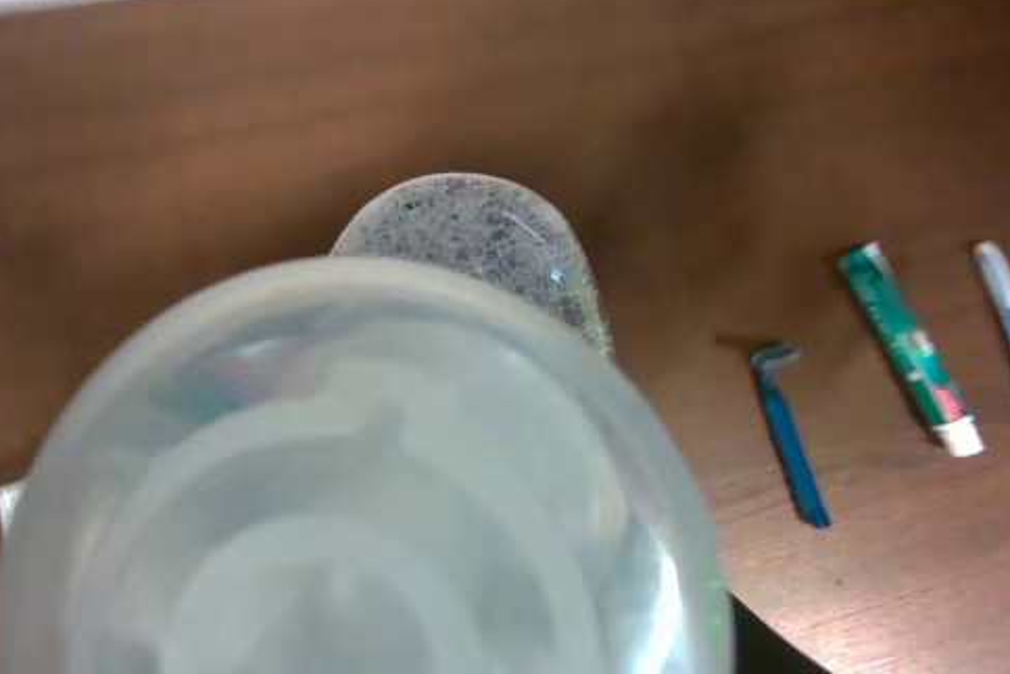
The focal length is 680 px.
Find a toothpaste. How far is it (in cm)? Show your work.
Position in the image: (869, 274)
Opposite edges: (856, 252), (968, 454)
Size in pixels = √((968 - 856)² + (454 - 252)²) = 231 px
Physical size ≈ 14.6 cm
Depth = focal length · physical size / size in pixels = 680 · 14.6 / 231 = 43.0 cm
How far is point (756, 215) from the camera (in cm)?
46.1
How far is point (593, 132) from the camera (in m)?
0.459
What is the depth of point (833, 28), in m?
0.504
